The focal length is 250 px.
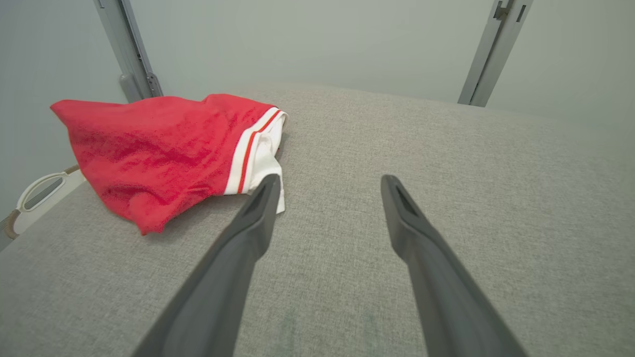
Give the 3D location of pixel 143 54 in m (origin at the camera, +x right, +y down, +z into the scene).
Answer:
(-0.552, -0.393, 0.767)

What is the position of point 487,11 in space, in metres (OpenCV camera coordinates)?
(0.381, -0.375, 0.523)

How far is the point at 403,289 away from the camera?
169mm

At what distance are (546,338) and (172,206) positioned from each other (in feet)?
0.86

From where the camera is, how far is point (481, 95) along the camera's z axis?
64.3 centimetres

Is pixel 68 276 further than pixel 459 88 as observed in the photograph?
No

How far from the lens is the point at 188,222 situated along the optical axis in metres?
0.20

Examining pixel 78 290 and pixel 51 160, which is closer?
pixel 78 290

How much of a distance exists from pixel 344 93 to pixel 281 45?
0.37 m

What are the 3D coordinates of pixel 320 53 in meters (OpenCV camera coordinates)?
(0.009, -0.337, 0.661)

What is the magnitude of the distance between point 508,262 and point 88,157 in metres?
0.35

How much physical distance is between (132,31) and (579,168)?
41.84 inches

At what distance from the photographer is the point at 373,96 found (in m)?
0.40

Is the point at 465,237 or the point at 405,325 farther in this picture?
the point at 465,237

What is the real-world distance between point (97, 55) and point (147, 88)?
7.06 inches

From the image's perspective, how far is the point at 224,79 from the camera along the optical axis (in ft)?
2.52

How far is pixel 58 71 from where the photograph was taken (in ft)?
1.91

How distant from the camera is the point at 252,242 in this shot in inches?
3.10

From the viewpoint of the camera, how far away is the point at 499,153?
0.28 metres

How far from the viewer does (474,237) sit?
19.5 centimetres

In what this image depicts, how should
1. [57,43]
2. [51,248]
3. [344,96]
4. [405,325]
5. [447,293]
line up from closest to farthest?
1. [447,293]
2. [405,325]
3. [51,248]
4. [344,96]
5. [57,43]

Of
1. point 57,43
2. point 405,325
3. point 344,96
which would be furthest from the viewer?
point 57,43

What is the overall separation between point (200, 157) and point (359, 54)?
571 mm
